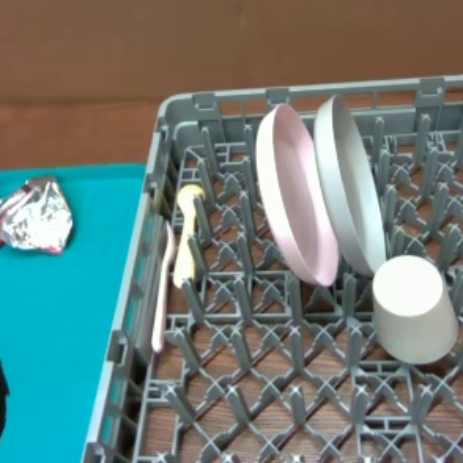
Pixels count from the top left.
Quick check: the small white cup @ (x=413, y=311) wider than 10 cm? No.
